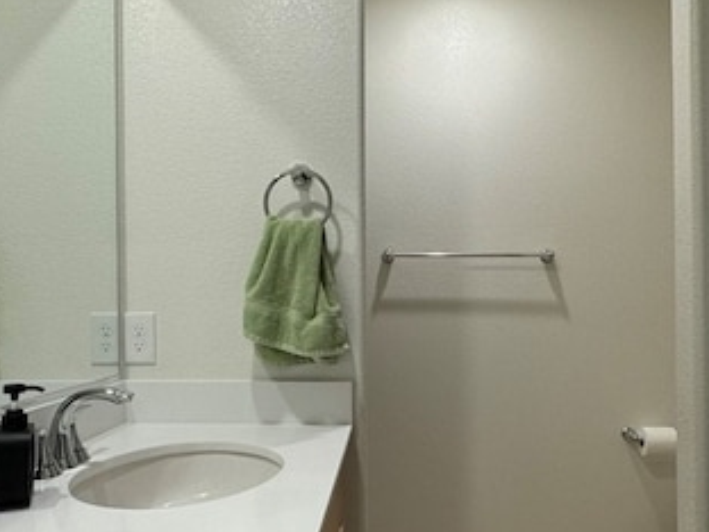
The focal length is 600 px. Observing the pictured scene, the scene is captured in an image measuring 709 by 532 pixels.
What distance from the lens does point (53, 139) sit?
4.30 feet

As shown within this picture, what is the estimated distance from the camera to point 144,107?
5.06 feet

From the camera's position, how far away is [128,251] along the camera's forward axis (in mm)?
1529

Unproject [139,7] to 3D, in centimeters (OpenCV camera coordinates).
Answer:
(-55, -65, 156)

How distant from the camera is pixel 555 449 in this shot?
2.20 metres

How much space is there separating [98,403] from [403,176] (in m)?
1.39

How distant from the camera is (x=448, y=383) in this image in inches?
87.9

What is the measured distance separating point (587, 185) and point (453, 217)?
50 cm

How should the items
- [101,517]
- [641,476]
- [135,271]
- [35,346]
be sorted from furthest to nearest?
[641,476]
[135,271]
[35,346]
[101,517]

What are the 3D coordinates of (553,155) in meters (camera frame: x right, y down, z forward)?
(0.73, -0.40, 2.26)

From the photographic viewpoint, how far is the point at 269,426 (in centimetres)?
144

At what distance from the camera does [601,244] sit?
2229 millimetres

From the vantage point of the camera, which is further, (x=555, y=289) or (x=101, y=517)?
(x=555, y=289)

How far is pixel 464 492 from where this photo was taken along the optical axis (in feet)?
7.25

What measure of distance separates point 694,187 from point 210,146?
1.14 meters

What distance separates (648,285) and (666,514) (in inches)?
33.4

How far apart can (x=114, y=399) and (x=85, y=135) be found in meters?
0.66

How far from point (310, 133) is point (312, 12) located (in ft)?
0.96

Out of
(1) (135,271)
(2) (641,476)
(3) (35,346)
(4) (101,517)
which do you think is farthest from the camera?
(2) (641,476)

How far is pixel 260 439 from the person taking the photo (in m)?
1.31

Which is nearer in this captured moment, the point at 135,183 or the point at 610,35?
the point at 135,183

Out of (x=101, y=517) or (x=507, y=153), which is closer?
(x=101, y=517)

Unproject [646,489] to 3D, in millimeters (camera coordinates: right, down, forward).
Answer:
(1075, 832, 2180)
